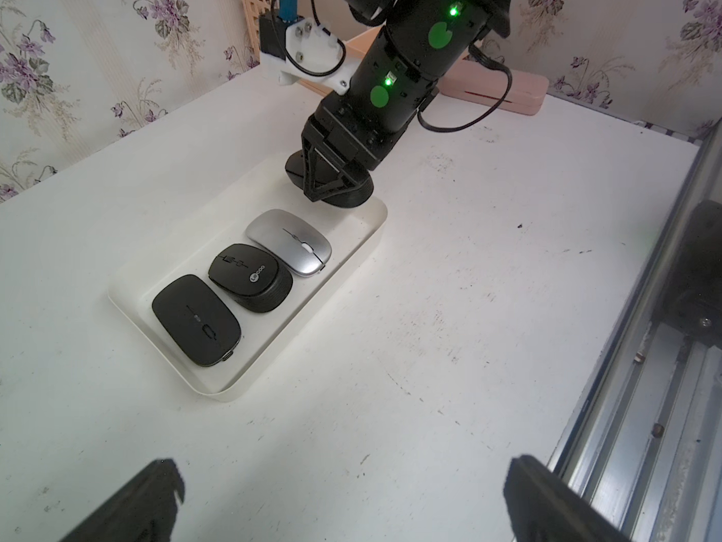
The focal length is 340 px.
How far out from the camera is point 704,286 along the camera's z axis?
363 mm

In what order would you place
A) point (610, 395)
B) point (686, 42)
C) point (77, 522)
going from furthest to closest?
point (686, 42), point (610, 395), point (77, 522)

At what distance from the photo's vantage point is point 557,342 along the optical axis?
0.35 m

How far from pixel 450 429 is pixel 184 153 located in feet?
1.68

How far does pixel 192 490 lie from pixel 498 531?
245 millimetres

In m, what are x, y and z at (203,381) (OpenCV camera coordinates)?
(-0.153, 0.100, 0.324)

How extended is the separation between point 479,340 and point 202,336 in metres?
0.28

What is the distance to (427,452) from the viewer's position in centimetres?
29.5

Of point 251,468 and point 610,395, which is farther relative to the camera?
point 610,395

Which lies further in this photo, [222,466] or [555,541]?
[222,466]

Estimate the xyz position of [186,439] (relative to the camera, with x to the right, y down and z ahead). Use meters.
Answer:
(-0.156, 0.140, 0.296)

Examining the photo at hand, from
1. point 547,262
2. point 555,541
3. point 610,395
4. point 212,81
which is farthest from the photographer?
point 212,81

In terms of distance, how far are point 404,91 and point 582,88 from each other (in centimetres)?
54.2

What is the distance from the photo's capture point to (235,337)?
0.33m

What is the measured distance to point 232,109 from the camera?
0.59 meters

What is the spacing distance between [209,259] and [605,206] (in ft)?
1.64

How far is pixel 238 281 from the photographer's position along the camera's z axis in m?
0.36

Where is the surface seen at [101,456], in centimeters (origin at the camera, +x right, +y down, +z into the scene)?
(-22.9, 15.2, 28.8)

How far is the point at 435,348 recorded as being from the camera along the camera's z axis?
1.140 ft

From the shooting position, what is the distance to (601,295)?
1.258ft

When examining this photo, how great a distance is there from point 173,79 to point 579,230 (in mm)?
682

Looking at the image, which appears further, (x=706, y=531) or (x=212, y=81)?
(x=212, y=81)

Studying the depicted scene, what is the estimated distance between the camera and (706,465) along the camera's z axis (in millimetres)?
290
